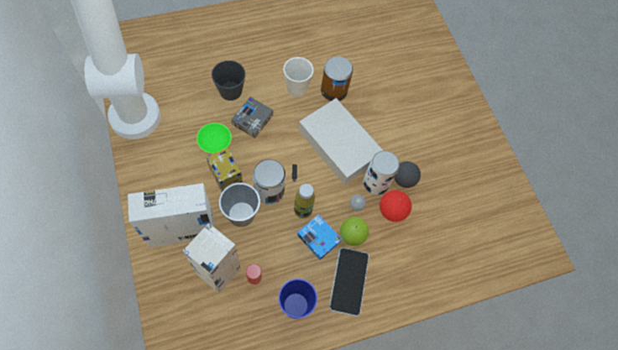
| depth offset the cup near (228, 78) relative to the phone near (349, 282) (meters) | 0.2 |
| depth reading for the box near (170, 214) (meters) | 1.0 |
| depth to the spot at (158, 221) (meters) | 1.0 |
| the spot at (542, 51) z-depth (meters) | 2.3 |
